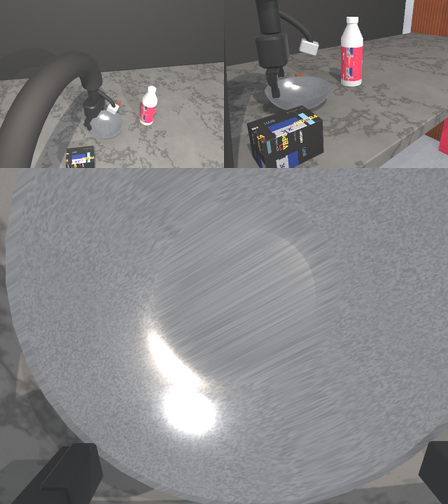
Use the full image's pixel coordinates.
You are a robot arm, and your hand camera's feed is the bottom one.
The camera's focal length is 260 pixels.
[request] Between the spot at [104, 228] and the bowl @ [237, 321], what's the distance?
A: 4 centimeters
B: 6 centimeters
[reply] B
[request] In this photo, does the bowl @ [237, 321] lie less than 8 centimeters from the point the shot was taken from?
A: No
B: Yes
[reply] A
[request] Can you tell how far the spot at [417, 420] is from the camera?
A: 9 centimeters
B: 17 centimeters
[reply] A
[request] distance camera the spot at [212, 425]
A: 22 centimeters
B: 41 centimeters
C: 6 centimeters
D: 12 centimeters
[reply] D
[request] the depth at the spot at [67, 196]?
A: 2 centimeters
B: 4 centimeters
C: 8 centimeters
[reply] C
[request] How far is the spot at [77, 284] located from the spot at [67, 196]? No need to be exact.
[reply] 3 centimeters.
[request] Can you tell how far the spot at [77, 284] is from the camera?
A: 9 centimeters
B: 27 centimeters
C: 16 centimeters
[reply] A
[request] The spot at [246, 275] vs the spot at [428, 259], which is nearer the lens?
A: the spot at [428, 259]
B: the spot at [246, 275]
[reply] A
